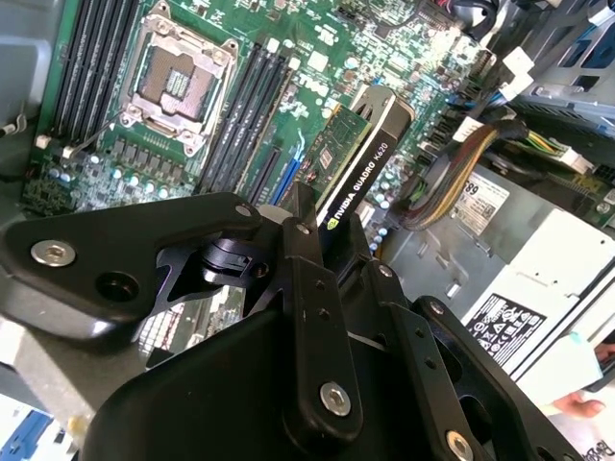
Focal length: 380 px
Query: How far does the camera sit from the gpu at [360, 167]?
A. 28 cm
B. 14 cm
Result: B. 14 cm
Query: How far does the camera sit from the point at [316, 92]?
A. 17 cm
B. 32 cm
Result: B. 32 cm
Query: How far does the camera sit from the point at [195, 118]?
A. 16 cm
B. 22 cm
C. 11 cm
D. 32 cm
Result: D. 32 cm
Query: How far does the camera sit from the point at [597, 154]?
A. 128 cm
B. 59 cm
C. 28 cm
D. 276 cm
Result: C. 28 cm
Query: How far does the camera sit from the point at [272, 344]?
A. 5 cm
B. 8 cm
C. 3 cm
D. 2 cm
Result: B. 8 cm
